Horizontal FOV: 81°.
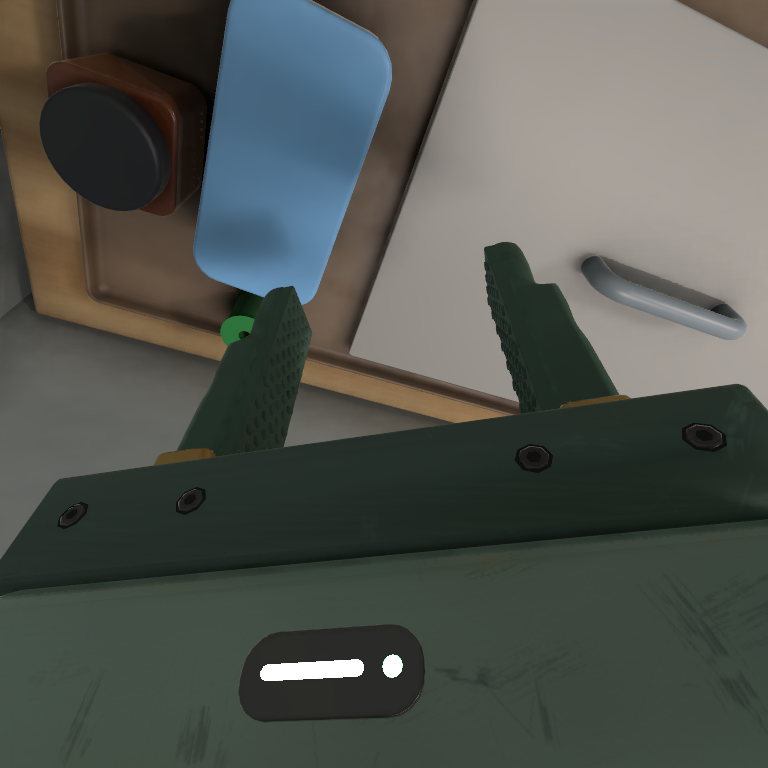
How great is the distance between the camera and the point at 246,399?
0.348 feet

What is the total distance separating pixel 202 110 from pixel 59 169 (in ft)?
0.219

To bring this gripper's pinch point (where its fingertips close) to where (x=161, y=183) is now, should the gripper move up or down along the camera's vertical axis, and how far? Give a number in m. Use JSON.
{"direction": "up", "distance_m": 0.054}

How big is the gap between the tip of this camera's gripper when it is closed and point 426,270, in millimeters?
112

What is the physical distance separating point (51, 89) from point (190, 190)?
0.197 feet

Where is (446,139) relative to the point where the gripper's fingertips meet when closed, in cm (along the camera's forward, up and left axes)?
(6.1, 8.5, -2.7)

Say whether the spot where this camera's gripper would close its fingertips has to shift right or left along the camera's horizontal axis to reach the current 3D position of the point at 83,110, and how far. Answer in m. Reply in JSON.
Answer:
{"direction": "left", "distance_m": 0.117}

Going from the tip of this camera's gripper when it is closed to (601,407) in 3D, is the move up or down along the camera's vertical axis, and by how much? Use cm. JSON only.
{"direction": "down", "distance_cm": 3.4}

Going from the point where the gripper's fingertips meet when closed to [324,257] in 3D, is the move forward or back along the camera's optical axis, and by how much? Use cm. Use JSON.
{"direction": "forward", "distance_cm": 5.9}

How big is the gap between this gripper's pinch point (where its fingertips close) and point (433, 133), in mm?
107

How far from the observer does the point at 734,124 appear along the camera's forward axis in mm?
204

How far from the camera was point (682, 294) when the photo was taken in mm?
261

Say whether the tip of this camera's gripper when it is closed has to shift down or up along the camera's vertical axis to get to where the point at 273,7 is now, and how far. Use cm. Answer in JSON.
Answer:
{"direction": "up", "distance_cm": 9.6}

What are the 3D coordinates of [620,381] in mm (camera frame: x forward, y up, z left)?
(305, 2, -162)

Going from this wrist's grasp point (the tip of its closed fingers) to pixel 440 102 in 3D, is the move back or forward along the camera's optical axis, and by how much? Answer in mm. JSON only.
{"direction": "forward", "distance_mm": 51}

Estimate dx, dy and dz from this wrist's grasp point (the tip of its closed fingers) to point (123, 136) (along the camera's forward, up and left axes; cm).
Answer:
(2.5, 6.6, 10.5)

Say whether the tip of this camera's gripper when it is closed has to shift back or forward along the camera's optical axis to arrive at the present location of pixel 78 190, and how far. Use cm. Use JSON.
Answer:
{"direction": "forward", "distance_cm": 3.9}

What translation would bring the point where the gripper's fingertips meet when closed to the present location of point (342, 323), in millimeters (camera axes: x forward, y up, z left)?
(142, 9, 30)

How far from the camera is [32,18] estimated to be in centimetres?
19.5

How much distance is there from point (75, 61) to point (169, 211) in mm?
60
